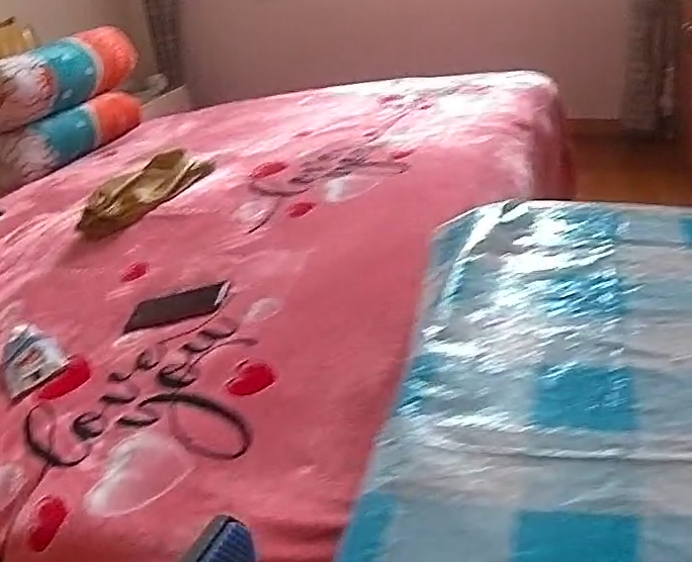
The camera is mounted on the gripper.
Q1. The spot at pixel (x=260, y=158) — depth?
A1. roughly 1.278 m

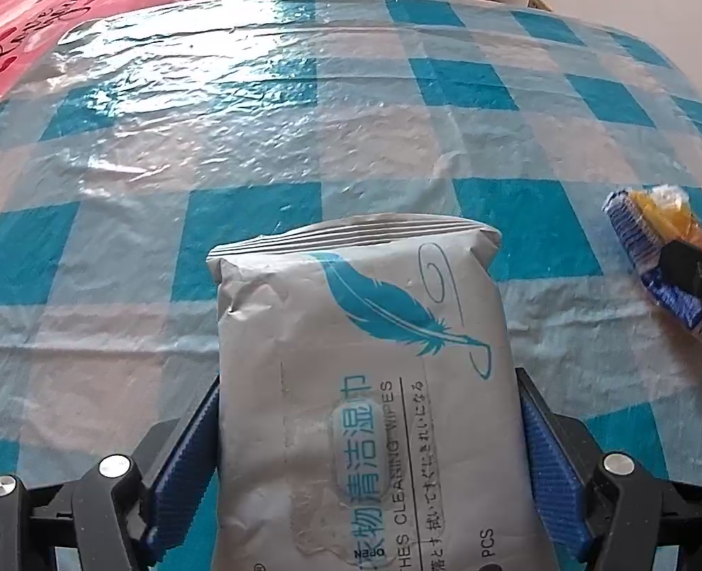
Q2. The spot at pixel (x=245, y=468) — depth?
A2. roughly 0.093 m

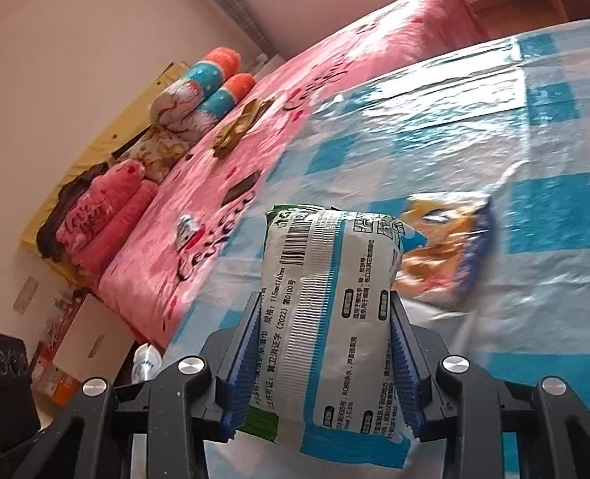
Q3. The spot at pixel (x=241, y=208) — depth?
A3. roughly 0.737 m

